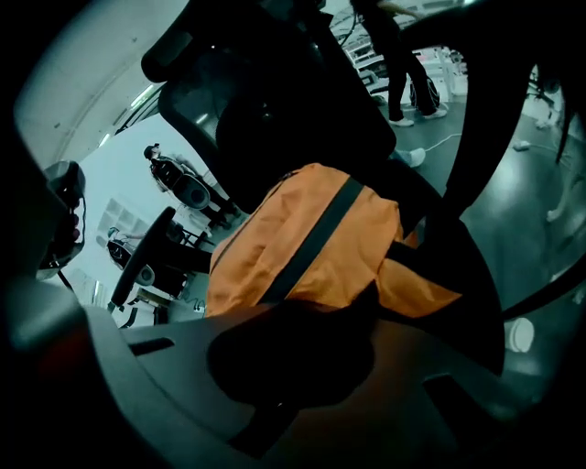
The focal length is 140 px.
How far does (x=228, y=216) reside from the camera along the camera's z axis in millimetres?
1948

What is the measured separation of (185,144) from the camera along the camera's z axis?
175.3 cm

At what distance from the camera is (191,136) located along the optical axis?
30.6 cm
